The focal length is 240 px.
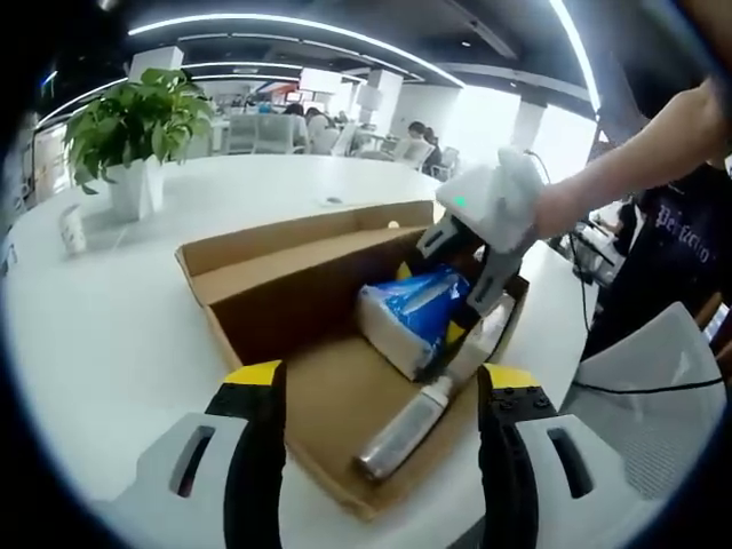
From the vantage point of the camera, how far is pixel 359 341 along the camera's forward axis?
0.241 meters

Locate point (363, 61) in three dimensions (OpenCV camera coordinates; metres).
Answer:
(-0.324, -4.940, 4.296)

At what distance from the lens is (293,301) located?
18.8cm

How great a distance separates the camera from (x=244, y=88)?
164.82 inches

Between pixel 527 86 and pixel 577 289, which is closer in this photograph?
pixel 577 289

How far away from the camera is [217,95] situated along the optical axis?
3.855 metres

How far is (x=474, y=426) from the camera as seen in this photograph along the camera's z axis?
0.180 meters

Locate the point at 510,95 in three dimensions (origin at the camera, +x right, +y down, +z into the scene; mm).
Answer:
(2801, -3563, 3546)

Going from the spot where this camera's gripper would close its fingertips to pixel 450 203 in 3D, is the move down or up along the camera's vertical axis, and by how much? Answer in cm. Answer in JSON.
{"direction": "up", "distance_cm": 9.7}

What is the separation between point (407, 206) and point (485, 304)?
8.15 inches

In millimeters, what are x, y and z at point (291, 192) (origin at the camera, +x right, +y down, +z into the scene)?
(-209, -179, 549)

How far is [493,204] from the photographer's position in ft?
0.493

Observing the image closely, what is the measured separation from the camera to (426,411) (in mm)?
164

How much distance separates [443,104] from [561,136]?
2812 millimetres

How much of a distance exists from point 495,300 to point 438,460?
151 millimetres

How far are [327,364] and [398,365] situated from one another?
0.067 m

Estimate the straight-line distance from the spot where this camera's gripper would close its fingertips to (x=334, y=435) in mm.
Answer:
91

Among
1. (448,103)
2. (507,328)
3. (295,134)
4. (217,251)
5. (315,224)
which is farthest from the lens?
(448,103)

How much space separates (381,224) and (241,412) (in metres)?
0.359

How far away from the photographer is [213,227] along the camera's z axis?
352mm

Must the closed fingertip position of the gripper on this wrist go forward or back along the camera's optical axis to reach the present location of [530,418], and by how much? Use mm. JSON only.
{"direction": "back", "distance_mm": 67}

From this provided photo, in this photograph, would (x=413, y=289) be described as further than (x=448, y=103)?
No

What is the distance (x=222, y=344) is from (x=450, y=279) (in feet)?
0.735

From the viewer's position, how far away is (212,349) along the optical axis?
184 millimetres

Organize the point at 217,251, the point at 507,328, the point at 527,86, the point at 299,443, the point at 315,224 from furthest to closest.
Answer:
1. the point at 527,86
2. the point at 315,224
3. the point at 217,251
4. the point at 507,328
5. the point at 299,443

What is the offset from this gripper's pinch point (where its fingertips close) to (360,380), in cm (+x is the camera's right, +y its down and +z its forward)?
(-1.2, 5.3, 7.9)

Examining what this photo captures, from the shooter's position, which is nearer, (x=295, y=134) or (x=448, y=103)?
(x=295, y=134)
